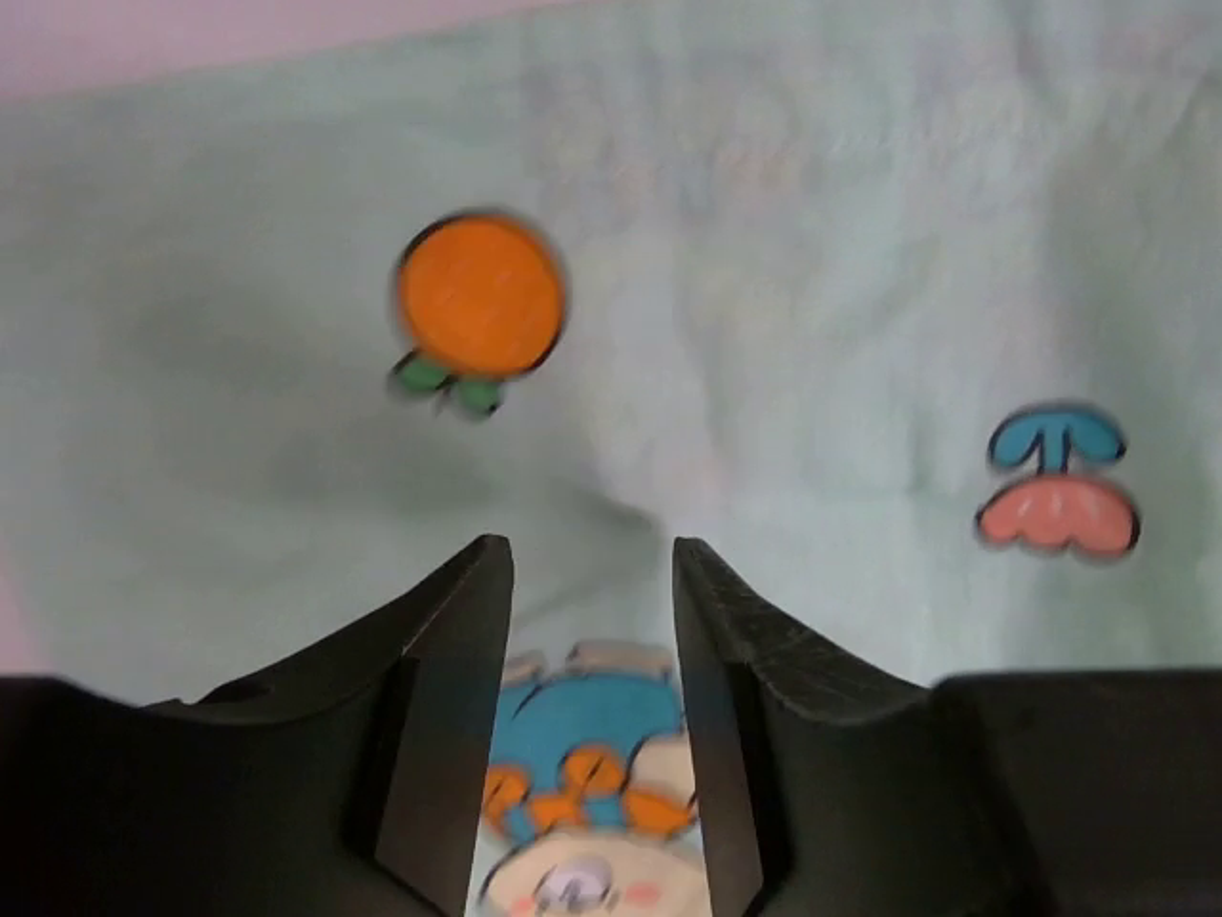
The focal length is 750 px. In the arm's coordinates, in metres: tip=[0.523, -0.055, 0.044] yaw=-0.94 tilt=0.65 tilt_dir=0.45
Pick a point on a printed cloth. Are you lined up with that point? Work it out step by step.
Printed cloth: at (802, 266)
Spot straight below the gripper: (579, 520)
Gap right in the picture ≈ 0.048 m
Gap up in the picture ≈ 0.054 m
Picture right, in the arm's axes = (cos(yaw), sin(yaw)) = (cos(-0.94), sin(-0.94)) = (0.590, -0.808)
Picture up, in the arm's axes = (-sin(yaw), cos(yaw)) = (0.808, 0.590)
Move = gap right * picture right + gap up * picture up = 0.048 * (0.590, -0.808) + 0.054 * (0.808, 0.590) = (0.072, -0.007) m
Goal = tip + move = (0.523, -0.055) + (0.072, -0.007) = (0.595, -0.062) m
Distance to move = sqrt(0.072^2 + (-0.007)^2) = 0.072 m
Lined up (within 0.02 m)? 0.072 >= 0.02, so no
